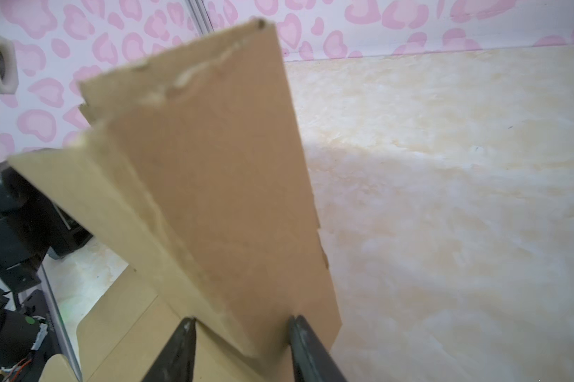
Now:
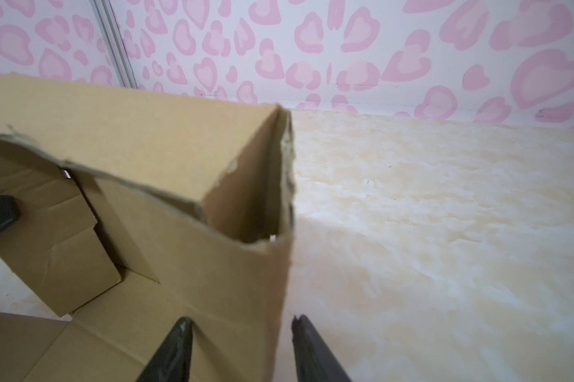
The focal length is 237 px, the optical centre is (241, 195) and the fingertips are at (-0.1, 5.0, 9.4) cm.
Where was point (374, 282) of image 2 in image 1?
[465, 252]
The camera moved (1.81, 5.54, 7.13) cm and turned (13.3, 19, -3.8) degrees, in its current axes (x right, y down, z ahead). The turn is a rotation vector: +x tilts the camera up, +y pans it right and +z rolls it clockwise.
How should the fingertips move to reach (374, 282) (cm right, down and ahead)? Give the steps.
In image 1: (465, 252)
Lens distortion: small, but non-square pixels can throw off triangulation
Estimated depth ≈ 19.9 cm
Right of the camera ≈ 11.2 cm
Down from the camera ≈ 6.8 cm
Offset = (right, down, depth) - fingertips = (11.2, 6.8, 19.9) - (-0.1, 5.0, 9.4) = (11.3, 1.8, 10.5) cm
Between the fingers? no
